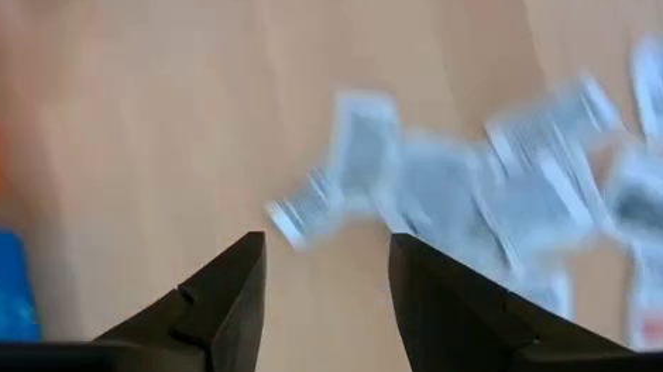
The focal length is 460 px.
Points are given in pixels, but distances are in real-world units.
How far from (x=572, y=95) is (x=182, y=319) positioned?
244 mm

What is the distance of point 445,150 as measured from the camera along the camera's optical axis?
24.9 cm

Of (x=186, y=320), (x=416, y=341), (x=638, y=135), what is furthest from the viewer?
(x=638, y=135)

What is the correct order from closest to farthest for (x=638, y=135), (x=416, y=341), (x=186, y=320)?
(x=186, y=320) → (x=416, y=341) → (x=638, y=135)

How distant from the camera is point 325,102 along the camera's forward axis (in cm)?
25.1

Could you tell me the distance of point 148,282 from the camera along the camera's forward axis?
0.25 meters

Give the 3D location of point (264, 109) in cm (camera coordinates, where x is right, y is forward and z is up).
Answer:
(-3.8, 25.1, 4.3)

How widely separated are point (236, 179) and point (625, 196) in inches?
7.78

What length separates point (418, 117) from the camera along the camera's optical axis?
0.820 ft

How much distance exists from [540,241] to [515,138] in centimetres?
5.4

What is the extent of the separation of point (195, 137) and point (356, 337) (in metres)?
0.14

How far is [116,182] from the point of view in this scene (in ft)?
0.83

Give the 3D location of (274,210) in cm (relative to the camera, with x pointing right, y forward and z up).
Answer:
(-3.2, 25.0, -1.4)

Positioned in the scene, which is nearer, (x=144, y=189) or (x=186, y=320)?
(x=186, y=320)

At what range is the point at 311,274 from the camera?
0.25 meters

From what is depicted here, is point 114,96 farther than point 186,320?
Yes

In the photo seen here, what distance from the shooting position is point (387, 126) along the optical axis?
25.0 centimetres

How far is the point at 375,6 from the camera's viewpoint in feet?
0.82

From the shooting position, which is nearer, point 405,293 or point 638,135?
point 405,293

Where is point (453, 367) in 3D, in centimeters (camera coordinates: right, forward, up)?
(2.0, 7.7, -2.9)

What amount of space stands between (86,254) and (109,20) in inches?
5.41

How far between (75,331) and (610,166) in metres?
0.30

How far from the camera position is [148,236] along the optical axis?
252 millimetres
